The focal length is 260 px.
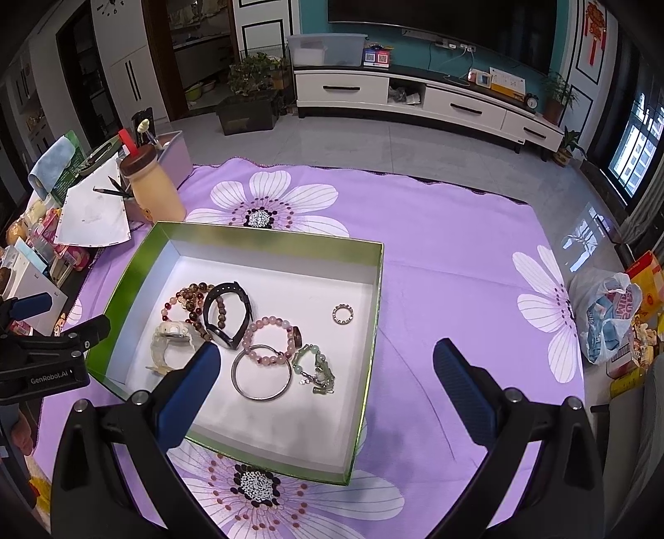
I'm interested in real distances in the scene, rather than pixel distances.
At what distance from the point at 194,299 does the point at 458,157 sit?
61.89 inches

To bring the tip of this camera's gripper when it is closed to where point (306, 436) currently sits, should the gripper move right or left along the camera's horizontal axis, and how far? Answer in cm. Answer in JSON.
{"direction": "left", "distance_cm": 2.1}

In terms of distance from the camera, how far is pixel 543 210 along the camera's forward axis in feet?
3.530

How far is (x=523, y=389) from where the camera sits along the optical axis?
205 millimetres

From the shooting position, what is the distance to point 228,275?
11.94 inches

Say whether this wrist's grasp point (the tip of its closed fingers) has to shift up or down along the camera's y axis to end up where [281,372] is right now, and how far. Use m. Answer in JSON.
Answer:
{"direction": "down", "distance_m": 0.066}

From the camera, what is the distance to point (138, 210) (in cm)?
34.2

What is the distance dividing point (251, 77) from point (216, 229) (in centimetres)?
176.4

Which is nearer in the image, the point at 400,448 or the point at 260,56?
the point at 400,448

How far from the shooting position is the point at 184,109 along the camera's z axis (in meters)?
2.006

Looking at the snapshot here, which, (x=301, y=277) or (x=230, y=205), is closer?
(x=301, y=277)

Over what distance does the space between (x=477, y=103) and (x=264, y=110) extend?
1398 mm

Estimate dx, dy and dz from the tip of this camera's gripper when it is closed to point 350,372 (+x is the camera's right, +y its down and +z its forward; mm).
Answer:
(21, 64, 106)

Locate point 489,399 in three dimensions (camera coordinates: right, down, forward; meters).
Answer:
(0.052, 0.042, 0.062)

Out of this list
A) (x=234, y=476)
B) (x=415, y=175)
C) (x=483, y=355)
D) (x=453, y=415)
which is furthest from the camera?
(x=415, y=175)

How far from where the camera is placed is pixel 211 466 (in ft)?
0.580

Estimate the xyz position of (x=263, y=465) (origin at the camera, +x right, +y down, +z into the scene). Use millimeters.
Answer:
(-44, 133, 132)

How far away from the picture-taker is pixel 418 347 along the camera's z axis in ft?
0.816

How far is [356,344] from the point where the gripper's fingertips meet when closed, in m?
0.132

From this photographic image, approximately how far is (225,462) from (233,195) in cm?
38.7

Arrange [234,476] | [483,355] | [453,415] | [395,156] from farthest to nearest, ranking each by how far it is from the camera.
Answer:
1. [395,156]
2. [483,355]
3. [453,415]
4. [234,476]

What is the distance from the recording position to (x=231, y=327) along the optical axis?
10.43 inches

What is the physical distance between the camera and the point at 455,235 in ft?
1.106

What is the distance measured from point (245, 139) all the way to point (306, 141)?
1.406ft

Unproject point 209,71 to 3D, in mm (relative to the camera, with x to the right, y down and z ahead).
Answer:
(-1532, -2568, 2274)

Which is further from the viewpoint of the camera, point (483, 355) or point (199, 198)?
point (199, 198)

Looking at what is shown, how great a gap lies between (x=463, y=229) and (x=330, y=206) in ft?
0.674
